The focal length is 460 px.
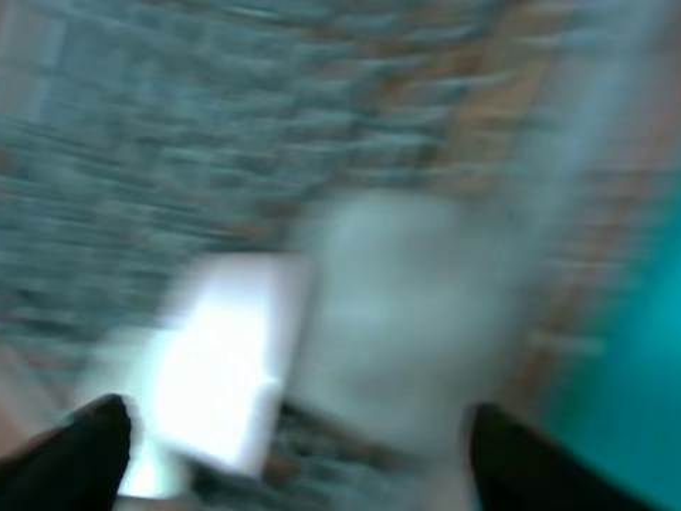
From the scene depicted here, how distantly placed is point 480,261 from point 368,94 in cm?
12.3

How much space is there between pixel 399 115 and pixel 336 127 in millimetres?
42

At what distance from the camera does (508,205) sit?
0.258 m

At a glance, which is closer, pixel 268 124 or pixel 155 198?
pixel 268 124

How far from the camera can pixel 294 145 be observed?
1.032 feet

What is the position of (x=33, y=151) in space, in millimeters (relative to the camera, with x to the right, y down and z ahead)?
(-318, -108, 449)

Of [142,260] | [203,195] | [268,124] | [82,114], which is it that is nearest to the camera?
[268,124]

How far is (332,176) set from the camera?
30.1 centimetres

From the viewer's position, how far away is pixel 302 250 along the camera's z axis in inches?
12.13

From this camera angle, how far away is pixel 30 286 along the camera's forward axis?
0.433 meters

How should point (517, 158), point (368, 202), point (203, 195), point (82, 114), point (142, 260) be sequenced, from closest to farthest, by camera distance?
point (517, 158)
point (368, 202)
point (203, 195)
point (142, 260)
point (82, 114)

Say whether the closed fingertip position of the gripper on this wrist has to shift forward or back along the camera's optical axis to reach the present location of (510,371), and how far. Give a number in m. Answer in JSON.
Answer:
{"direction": "forward", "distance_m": 0.162}

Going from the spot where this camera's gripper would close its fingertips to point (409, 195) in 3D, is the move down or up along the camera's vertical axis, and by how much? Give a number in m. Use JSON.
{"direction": "up", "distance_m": 0.070}

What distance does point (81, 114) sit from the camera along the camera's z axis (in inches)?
17.27

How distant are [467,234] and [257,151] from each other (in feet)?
0.524

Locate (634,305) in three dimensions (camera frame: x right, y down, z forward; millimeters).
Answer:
(138, 24, 228)

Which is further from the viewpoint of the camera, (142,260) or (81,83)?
(81,83)

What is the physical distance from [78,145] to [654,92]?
1.516ft

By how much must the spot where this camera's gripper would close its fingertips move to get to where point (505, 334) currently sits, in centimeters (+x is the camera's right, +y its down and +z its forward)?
(9.8, 0.9, 16.3)

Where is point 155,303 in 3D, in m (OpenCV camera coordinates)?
(-0.158, 0.040, 0.380)

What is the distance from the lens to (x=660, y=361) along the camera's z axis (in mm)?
227

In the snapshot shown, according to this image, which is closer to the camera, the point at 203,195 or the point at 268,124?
the point at 268,124

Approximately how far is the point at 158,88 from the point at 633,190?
0.353 m

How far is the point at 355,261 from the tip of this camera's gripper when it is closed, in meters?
0.200

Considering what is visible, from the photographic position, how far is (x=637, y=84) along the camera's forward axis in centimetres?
23.6

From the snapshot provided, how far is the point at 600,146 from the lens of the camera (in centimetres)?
24.1

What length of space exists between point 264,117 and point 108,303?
9.04 inches
